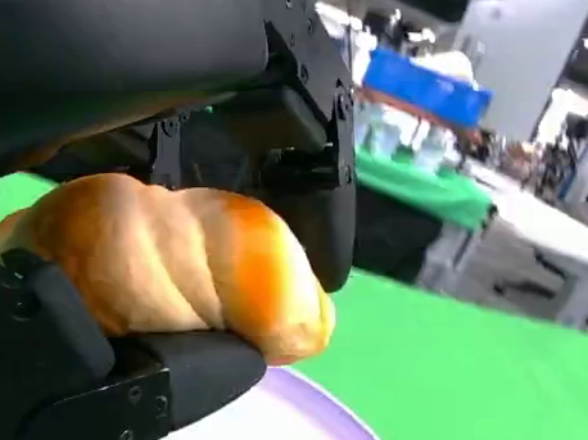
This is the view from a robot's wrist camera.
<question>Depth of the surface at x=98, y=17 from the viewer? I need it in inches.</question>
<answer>Estimated at 2.5 inches.</answer>
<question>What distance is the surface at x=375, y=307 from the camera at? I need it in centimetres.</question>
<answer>The surface at x=375, y=307 sits about 49.1 centimetres away.</answer>
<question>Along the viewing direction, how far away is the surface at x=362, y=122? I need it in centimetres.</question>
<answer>Depth: 84.5 centimetres.</answer>
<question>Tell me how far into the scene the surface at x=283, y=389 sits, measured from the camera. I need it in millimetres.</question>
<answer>Close to 276 millimetres.</answer>
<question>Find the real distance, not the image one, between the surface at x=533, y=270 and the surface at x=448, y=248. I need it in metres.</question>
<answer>Looks like 2.616 metres.</answer>
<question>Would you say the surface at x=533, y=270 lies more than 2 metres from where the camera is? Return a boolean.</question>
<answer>true</answer>
